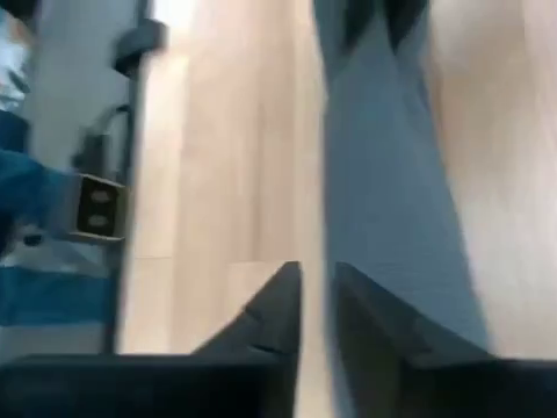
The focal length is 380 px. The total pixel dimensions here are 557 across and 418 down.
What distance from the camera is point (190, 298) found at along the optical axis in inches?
10.34

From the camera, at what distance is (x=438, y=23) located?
0.229 metres

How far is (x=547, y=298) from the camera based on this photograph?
17.9cm

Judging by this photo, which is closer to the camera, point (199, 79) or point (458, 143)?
point (458, 143)

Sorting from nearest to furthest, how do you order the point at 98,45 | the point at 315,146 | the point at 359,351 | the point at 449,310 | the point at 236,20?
1. the point at 359,351
2. the point at 449,310
3. the point at 315,146
4. the point at 236,20
5. the point at 98,45

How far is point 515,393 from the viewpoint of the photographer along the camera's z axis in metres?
0.035

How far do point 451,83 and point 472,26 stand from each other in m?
0.037

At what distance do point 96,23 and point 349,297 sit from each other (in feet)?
6.397

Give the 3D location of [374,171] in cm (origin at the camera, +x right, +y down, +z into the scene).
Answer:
(5.7, -2.2, 22.1)

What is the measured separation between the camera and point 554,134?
0.192 metres

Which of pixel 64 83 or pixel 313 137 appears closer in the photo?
pixel 313 137

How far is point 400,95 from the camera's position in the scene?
220 millimetres

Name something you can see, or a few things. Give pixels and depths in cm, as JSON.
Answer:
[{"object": "towel", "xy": [388, 199], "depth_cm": 21.6}]

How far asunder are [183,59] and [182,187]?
0.361 ft

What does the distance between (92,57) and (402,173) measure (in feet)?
5.793

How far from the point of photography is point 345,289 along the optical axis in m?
0.088

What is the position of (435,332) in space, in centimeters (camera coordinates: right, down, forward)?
(2.8, 2.2, 6.6)

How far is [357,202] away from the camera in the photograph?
22.4 cm
